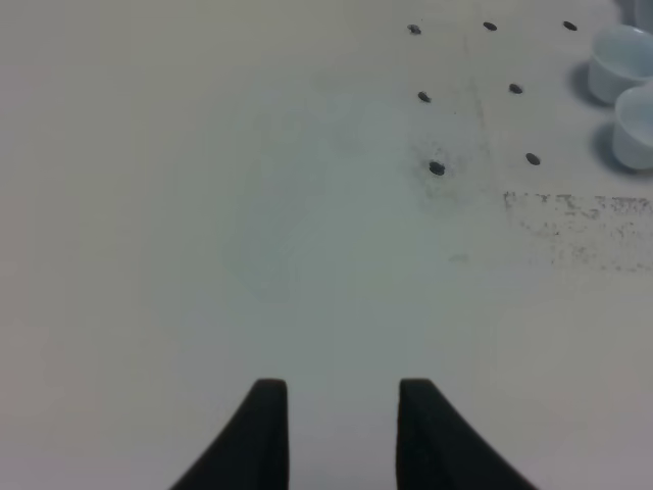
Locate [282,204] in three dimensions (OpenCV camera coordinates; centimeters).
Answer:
(-3.4, -3.0, 41.3)

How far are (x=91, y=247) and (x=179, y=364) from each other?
0.322 feet

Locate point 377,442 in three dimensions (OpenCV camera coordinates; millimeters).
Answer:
(24, 104, 334)

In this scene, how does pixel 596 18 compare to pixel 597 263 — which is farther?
pixel 596 18

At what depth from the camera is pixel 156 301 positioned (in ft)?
1.208

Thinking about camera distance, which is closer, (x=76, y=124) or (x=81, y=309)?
(x=81, y=309)

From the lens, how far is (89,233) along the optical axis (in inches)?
15.35

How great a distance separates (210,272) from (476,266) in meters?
0.169

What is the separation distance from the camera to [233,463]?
3.47 inches

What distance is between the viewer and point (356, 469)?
325mm

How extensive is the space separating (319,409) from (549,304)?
159 millimetres

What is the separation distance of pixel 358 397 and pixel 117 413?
5.10 inches

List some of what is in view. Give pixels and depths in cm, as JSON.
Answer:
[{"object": "teacups", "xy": [622, 60], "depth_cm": 47.1}]

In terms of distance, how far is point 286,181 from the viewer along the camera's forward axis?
424mm

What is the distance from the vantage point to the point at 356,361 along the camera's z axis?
1.173ft

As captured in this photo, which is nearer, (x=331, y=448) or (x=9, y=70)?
(x=331, y=448)

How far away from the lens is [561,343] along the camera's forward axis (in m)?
0.375

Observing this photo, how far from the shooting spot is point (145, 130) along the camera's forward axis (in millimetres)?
438
